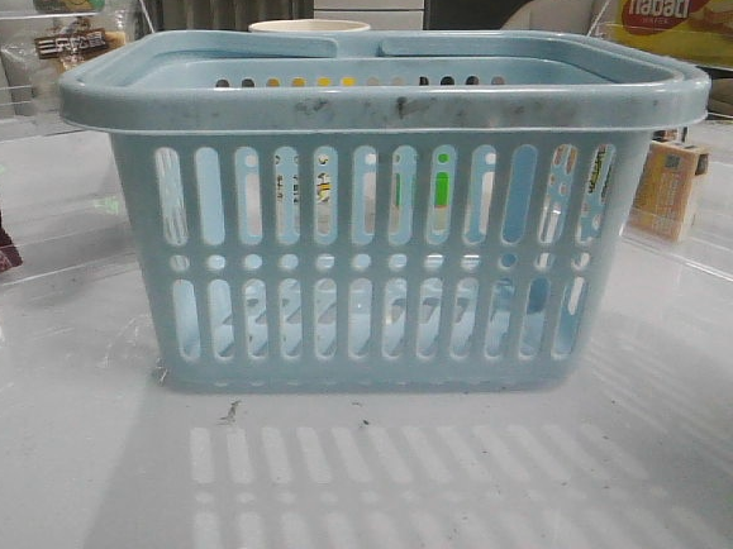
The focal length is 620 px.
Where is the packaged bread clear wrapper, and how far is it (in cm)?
(37, 51), 54.9 cm
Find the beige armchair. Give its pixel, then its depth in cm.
(586, 12), 162.9 cm
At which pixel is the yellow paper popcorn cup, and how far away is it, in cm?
(295, 24), 68.0 cm
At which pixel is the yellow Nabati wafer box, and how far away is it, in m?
(682, 6), 0.583 m
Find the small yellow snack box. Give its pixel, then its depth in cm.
(658, 204), 54.3 cm
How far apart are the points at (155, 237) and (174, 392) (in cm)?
10.6
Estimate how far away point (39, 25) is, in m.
1.639
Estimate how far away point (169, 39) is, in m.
0.452
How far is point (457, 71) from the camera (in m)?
0.473
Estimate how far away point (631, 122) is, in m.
0.273
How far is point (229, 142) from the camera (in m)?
0.295
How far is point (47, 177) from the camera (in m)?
0.738
